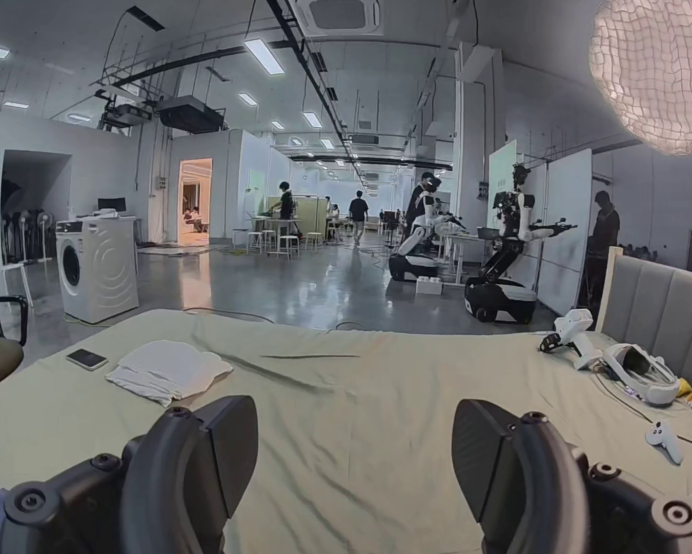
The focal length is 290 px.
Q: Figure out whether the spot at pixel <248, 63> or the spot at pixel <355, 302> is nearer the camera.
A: spot at pixel <355, 302>
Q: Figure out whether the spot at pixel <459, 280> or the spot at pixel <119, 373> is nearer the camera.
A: spot at pixel <119, 373>
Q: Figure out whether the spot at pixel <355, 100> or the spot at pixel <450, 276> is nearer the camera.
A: spot at pixel <450, 276>
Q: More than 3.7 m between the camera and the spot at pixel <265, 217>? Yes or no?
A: yes
